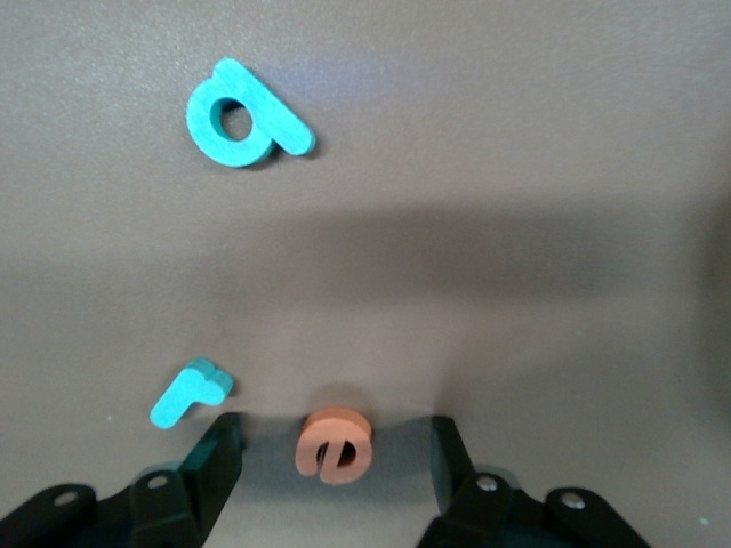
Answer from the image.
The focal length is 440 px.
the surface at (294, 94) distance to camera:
12.4 centimeters
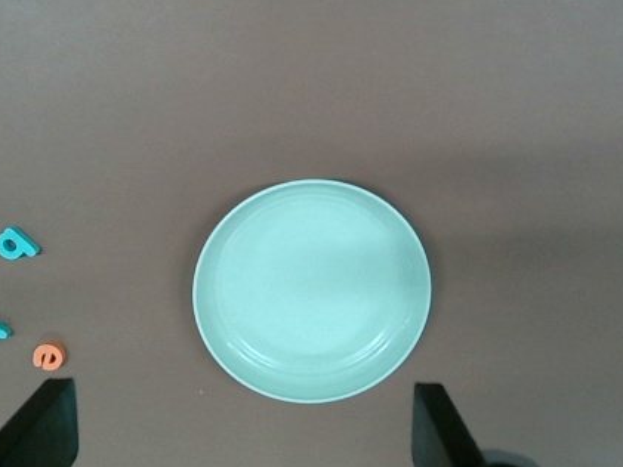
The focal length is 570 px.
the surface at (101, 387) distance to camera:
52.3 centimeters
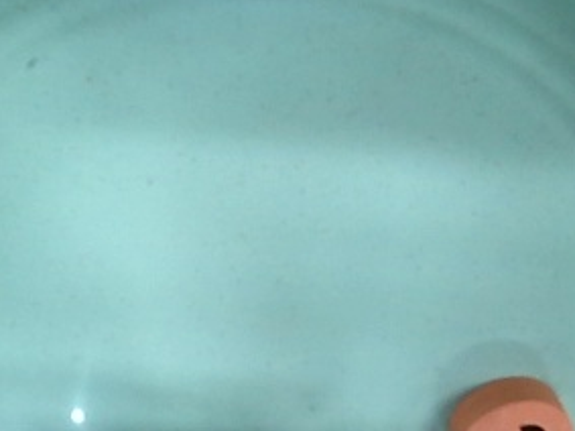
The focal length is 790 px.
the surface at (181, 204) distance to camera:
13.9 centimeters
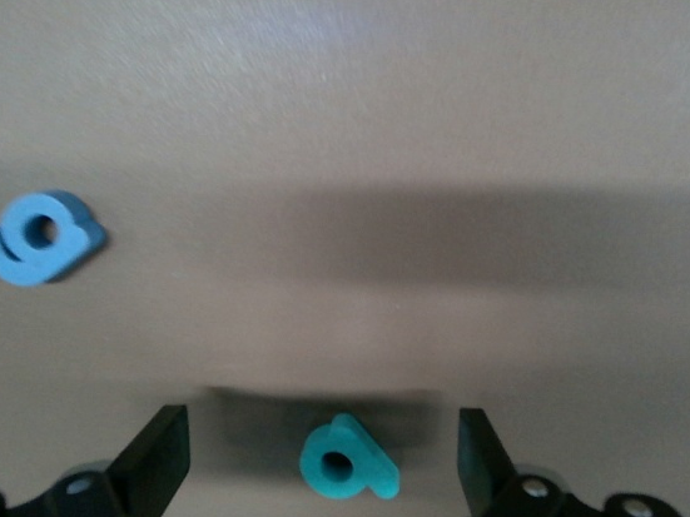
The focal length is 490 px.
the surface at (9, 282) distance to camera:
15.9 centimeters
